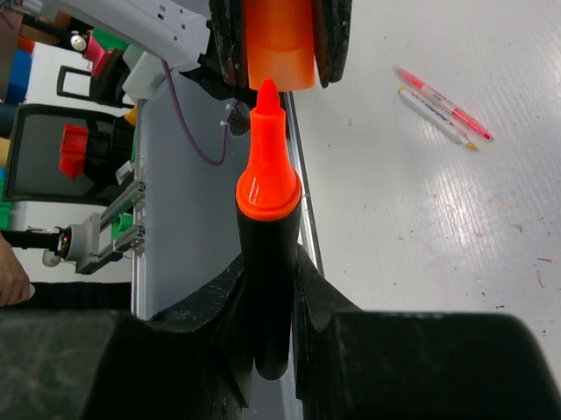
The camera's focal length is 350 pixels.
| the orange cap at x=279, y=45 depth value | 7.3 centimetres. |
| distance the marker at x=265, y=263 to the orange cap at x=279, y=45 | 5.4 centimetres. |
| the surface at x=232, y=400 / the surface at x=385, y=101 distance | 40.0 centimetres. |
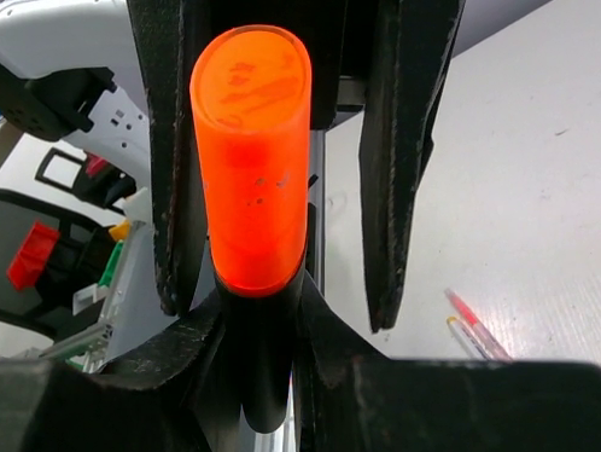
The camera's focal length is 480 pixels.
| the surface at x=572, y=65 depth value | 53.8 centimetres. |
| distance the surface at x=582, y=290 to the surface at x=529, y=56 | 32.2 centimetres. |
| the surface at x=289, y=186 / the surface at x=572, y=65 distance | 58.2 centimetres. |
